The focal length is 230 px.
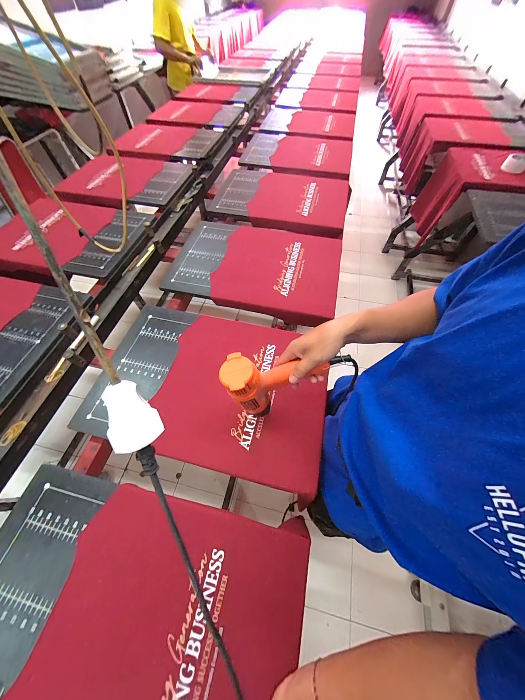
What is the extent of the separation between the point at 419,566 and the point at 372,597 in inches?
44.47

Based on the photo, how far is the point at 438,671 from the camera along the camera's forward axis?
262 millimetres

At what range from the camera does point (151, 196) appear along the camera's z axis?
113.7cm

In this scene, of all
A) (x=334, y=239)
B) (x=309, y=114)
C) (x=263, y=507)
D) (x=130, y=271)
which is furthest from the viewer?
(x=309, y=114)

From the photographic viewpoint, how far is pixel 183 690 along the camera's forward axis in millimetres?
360

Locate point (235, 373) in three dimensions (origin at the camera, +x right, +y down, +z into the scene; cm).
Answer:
(-4.5, 3.9, 38.3)

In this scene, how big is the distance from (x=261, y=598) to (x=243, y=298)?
0.71 m

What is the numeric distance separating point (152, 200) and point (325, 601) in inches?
81.05

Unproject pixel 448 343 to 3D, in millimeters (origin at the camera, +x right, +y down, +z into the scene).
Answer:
(211, -7, 263)

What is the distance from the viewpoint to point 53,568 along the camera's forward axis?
0.43m

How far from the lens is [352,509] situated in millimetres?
418

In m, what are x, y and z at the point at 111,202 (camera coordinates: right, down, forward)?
(-0.747, -0.733, 1.149)

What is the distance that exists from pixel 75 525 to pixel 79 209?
4.554ft

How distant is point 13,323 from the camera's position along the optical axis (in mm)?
740

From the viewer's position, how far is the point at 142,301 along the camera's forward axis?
1.85 metres

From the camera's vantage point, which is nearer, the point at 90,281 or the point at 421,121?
the point at 90,281

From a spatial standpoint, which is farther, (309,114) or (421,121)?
(421,121)

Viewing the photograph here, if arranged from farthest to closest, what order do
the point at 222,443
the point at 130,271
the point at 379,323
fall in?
1. the point at 130,271
2. the point at 222,443
3. the point at 379,323

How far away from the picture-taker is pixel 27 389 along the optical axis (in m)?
0.62

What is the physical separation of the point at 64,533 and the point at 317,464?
20.99 inches

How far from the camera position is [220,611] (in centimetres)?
40.0

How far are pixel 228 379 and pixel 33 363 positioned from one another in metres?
0.67

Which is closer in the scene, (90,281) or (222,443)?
(222,443)
